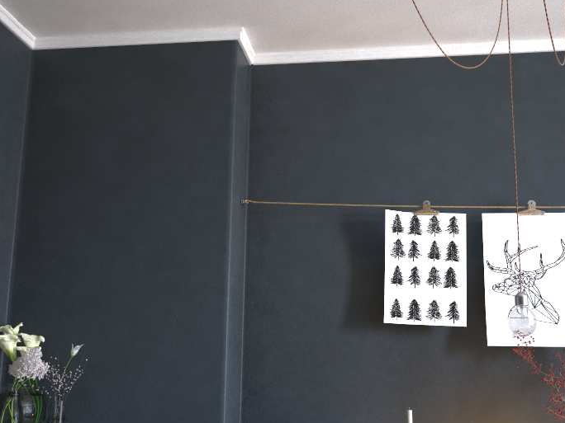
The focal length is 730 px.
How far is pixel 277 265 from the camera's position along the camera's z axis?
12.3 feet

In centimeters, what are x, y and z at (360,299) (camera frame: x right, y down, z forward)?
(39, 44, 363)

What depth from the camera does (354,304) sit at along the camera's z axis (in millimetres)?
3632

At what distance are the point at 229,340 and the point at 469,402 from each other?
1.18 metres

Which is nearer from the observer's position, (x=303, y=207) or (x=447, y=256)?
(x=447, y=256)

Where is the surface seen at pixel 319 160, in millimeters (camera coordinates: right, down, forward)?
(193, -267, 3843)

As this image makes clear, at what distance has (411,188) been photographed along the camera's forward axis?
372cm

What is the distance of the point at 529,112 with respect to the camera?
146 inches

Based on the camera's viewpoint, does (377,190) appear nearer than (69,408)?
No

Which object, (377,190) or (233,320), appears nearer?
(233,320)

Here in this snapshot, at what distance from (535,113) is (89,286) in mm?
2390

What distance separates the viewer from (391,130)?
3.82 meters

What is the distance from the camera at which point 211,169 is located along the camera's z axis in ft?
11.8

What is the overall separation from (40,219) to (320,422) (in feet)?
5.62

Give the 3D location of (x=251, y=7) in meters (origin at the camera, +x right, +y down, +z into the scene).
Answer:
(-0.15, -0.97, 3.55)

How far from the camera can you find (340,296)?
3.65 meters

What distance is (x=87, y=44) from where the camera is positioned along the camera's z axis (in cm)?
387

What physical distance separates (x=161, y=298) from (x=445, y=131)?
5.46 feet

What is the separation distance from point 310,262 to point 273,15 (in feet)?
4.05

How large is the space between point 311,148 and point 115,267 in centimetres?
117

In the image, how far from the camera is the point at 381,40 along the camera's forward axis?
383cm
